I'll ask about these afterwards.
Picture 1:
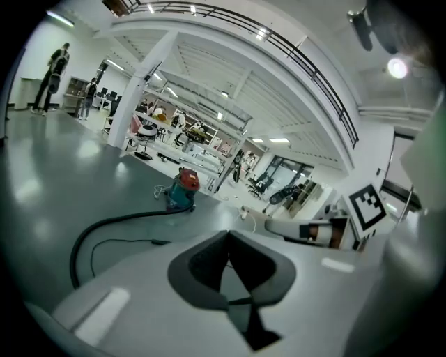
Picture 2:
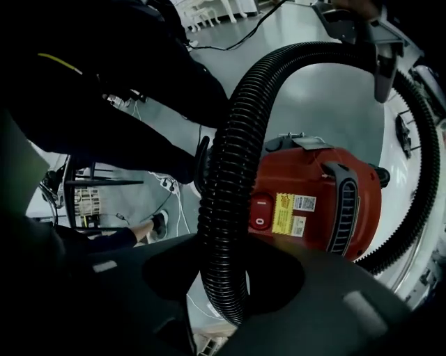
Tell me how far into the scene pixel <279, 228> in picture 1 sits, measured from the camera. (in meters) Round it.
0.14 m
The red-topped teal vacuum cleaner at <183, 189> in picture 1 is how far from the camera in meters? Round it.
1.07 m
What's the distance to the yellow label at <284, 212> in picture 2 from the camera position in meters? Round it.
0.13 m
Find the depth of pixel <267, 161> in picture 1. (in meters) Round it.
5.16 m
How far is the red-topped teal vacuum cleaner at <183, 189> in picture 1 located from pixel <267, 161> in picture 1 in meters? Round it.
4.96 m
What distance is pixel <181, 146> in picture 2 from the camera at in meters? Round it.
0.76 m
